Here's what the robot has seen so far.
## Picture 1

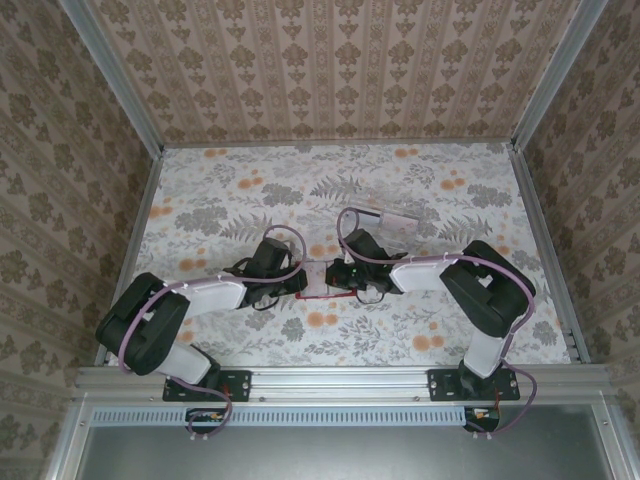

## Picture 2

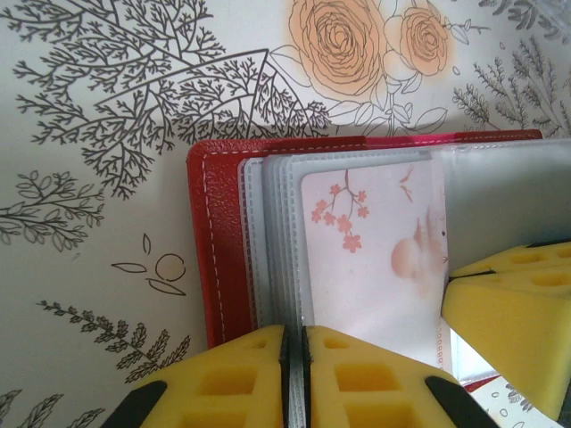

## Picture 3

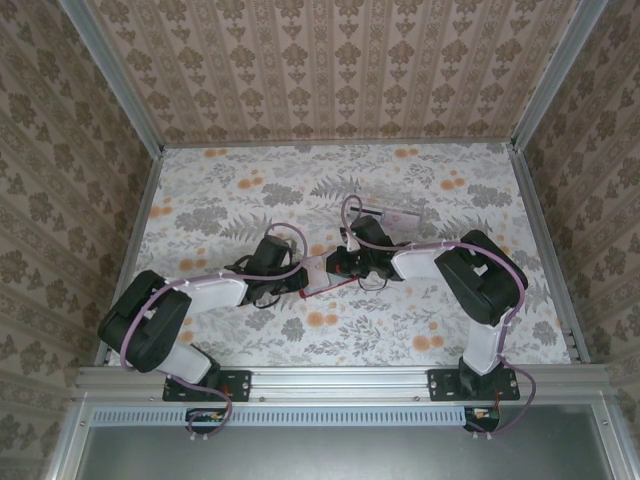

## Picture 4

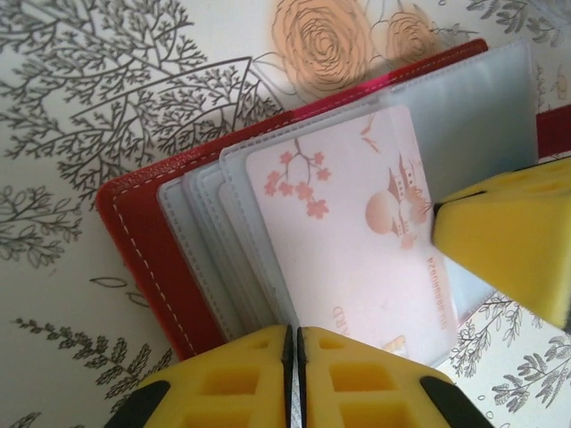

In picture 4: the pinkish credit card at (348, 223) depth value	96 mm.
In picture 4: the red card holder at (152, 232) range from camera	80 mm.
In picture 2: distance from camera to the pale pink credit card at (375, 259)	100 mm.
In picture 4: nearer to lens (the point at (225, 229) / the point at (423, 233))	The point at (225, 229).
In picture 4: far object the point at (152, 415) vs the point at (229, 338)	The point at (229, 338).
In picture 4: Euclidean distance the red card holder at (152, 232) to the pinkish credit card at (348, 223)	51 mm.
